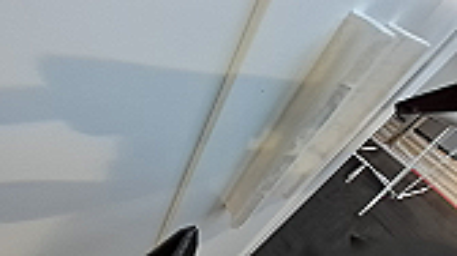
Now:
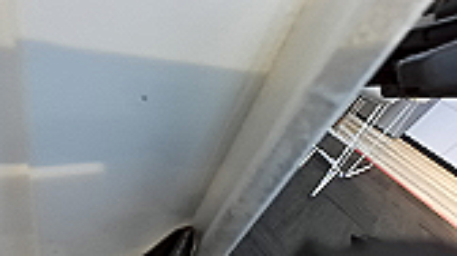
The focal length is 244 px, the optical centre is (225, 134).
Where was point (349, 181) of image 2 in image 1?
[401, 202]
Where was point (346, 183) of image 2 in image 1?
[398, 205]
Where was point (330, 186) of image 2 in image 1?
[379, 206]
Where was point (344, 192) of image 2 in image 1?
[394, 213]
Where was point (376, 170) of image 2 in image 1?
[435, 194]
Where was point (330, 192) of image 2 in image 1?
[379, 212]
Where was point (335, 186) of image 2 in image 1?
[385, 207]
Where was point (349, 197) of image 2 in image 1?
[400, 221]
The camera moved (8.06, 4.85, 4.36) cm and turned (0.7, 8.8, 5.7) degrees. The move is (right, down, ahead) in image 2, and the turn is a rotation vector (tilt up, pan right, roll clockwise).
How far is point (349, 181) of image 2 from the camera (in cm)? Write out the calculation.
Match in image 1: (401, 202)
Lens distortion: small
With the camera's turn undone = (401, 202) rotated by (-0.7, -8.8, -5.7) degrees = (355, 184)
Parallax in x = 355 - 349 = 6 px, too small to triangulate
Depth ≈ 201.6 cm
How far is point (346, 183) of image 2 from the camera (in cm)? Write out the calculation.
Match in image 1: (398, 205)
Lens distortion: small
With the camera's turn undone = (398, 205) rotated by (-0.7, -8.8, -5.7) degrees = (353, 187)
Parallax in x = 353 - 346 = 7 px, too small to triangulate
Depth ≈ 197.1 cm
